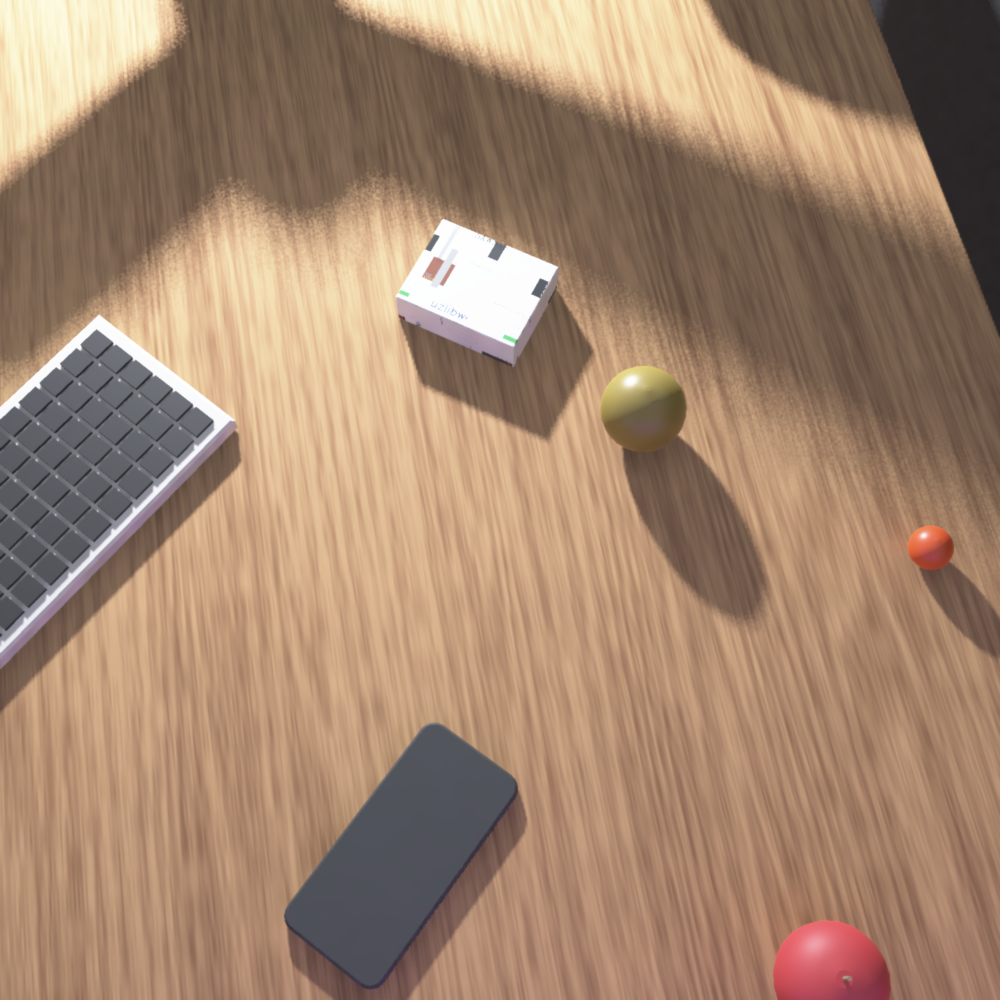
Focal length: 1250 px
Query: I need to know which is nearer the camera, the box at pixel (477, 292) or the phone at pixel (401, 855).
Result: phone
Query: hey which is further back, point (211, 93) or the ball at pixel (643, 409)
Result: point (211, 93)
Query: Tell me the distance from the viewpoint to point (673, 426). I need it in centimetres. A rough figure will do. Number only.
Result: 81
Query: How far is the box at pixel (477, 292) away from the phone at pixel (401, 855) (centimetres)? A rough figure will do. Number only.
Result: 38
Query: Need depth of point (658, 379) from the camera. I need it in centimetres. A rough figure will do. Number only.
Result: 81
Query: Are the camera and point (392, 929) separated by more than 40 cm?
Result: Yes.
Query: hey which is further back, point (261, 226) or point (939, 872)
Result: point (261, 226)
